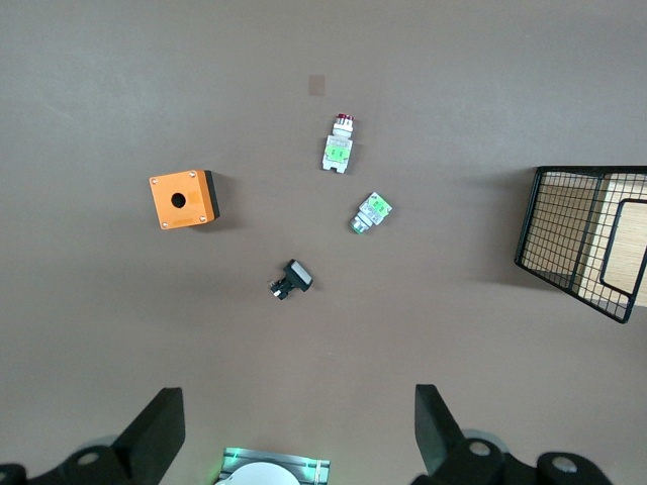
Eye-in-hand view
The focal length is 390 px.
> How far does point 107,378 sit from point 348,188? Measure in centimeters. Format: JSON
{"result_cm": 54.6}
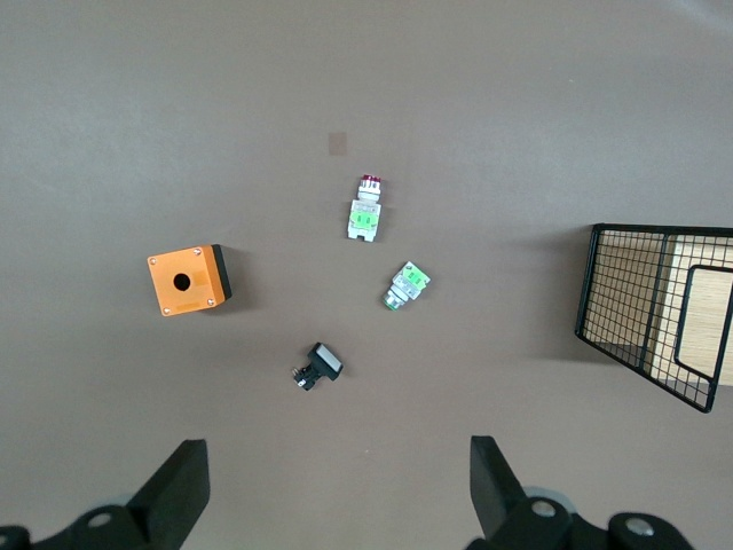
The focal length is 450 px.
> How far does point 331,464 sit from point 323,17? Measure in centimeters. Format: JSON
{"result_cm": 61.3}
